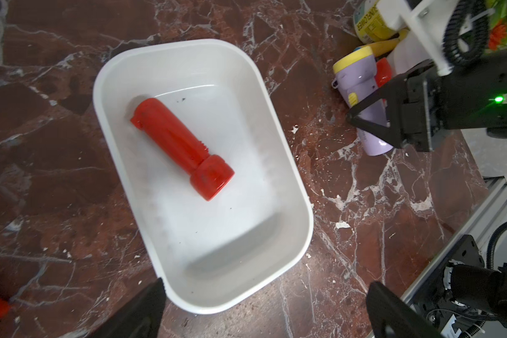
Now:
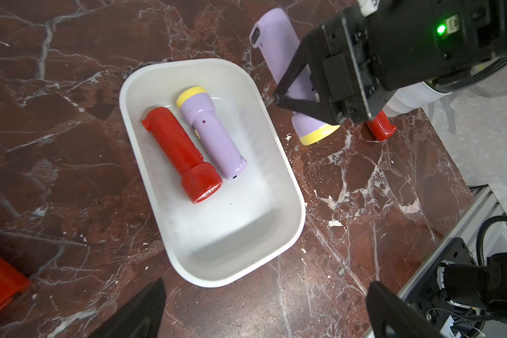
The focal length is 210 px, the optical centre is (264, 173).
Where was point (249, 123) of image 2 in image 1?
[251, 115]
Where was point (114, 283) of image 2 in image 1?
[105, 300]
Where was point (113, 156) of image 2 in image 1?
[95, 158]
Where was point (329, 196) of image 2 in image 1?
[337, 196]
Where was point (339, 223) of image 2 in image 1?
[347, 225]
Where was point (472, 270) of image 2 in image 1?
[483, 273]
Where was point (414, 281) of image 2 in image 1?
[420, 281]
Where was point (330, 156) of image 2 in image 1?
[340, 150]
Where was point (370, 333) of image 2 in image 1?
[372, 335]
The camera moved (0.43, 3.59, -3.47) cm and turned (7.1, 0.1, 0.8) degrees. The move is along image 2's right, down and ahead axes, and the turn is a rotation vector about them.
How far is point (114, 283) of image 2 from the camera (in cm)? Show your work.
In image 1: (105, 300)
Lens distortion: small, but non-square pixels can throw off triangulation
Depth by eye ~ 23.2 cm
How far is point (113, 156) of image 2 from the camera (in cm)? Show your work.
In image 1: (95, 158)
Lens distortion: small
Without the rotation = (95, 158) rotated by (-7.1, -0.1, -0.8) degrees = (94, 186)
Parallax in y = 186 - 156 = 30 px
Pixels from centre = 186 - 173 = 13 px
Depth = (focal length * move down - pixels from centre * move ahead) / parallax = (210 * 3.59 - 13 * (-3.47)) / 30 = (753.9 - (-45.11)) / 30 = 799.01 / 30 = 26.6 cm
